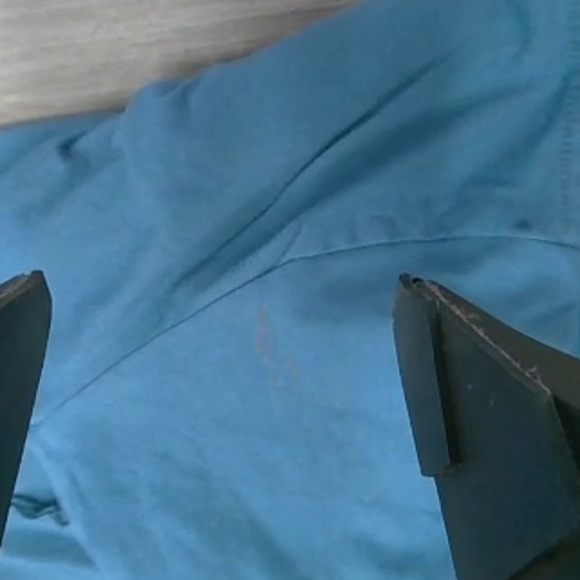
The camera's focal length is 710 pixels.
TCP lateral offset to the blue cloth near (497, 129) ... 79 mm to the right
